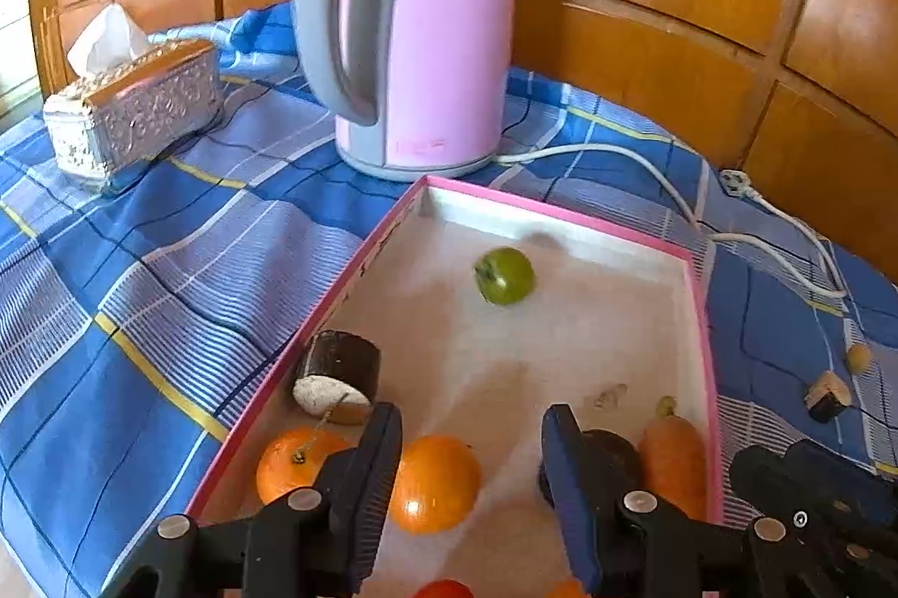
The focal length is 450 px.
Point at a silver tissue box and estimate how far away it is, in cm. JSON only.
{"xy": [108, 124], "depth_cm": 25.8}
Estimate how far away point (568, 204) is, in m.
0.327
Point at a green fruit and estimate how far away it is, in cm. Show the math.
Pixel: (503, 274)
Endpoints: (478, 288), (530, 262)
Apparent size = √((530 - 478)² + (288 - 262)²) = 58 px
Physical size ≈ 3.1 cm
Distance from the camera = focal length · physical size / apparent size = 450 · 3.1 / 58 = 24.1 cm
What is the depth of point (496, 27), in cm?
28.0
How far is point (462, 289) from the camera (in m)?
0.254
